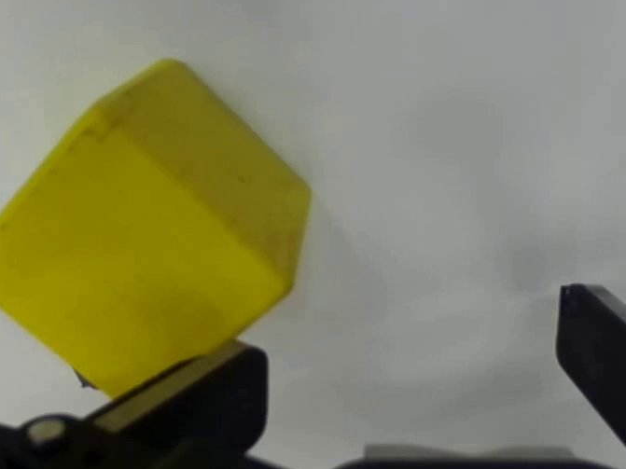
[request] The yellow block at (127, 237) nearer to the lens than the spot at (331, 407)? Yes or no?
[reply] yes
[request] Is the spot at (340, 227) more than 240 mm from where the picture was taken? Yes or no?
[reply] no
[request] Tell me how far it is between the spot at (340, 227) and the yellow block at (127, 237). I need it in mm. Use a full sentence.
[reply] A string stretched from the spot at (340, 227) to the yellow block at (127, 237) would measure 64 mm.
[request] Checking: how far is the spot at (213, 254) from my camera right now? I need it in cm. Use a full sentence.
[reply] The distance between the lens and the spot at (213, 254) is 12.0 cm.
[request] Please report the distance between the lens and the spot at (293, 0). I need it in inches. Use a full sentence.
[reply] The spot at (293, 0) appears at a camera distance of 5.7 in.
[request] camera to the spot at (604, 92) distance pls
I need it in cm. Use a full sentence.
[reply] The distance from the camera to the spot at (604, 92) is 15.0 cm.
